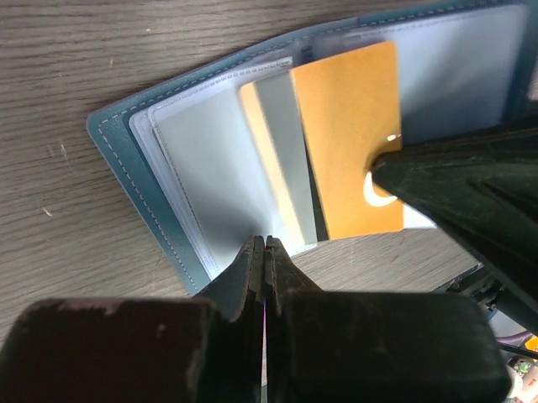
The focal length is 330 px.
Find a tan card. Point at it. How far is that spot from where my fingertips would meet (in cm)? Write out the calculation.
Where the fingertips would meet: at (262, 243), depth ≈ 14.9 cm
Tan card: at (349, 143), depth ≈ 12.9 cm
Ahead = object depth - fingertip depth = 12.9 - 14.9 = -2.0 cm
Right of the fingertips ≈ 3.4 cm
Down from the fingertips ≈ -4.2 cm
Total distance = sqrt(ahead^2 + right^2 + down^2) = sqrt((-2.0)^2 + 3.4^2 + (-4.2)^2) = 5.8 cm
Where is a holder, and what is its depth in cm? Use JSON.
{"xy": [132, 168], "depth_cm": 11.3}
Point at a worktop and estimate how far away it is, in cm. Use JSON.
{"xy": [84, 50], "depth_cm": 9.3}
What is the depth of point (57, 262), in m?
0.12
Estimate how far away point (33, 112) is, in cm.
9.3
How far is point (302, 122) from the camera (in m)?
0.12
